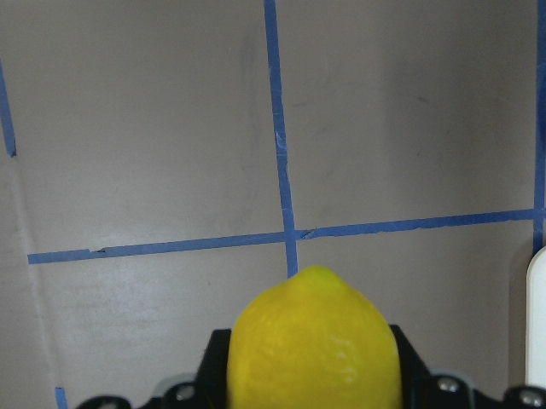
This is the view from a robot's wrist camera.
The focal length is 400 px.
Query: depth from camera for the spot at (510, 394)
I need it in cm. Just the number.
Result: 10.2
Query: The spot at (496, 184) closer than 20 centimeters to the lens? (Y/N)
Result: N.
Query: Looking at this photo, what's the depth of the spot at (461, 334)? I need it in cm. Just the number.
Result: 39.4
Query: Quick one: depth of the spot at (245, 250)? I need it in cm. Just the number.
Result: 37.5
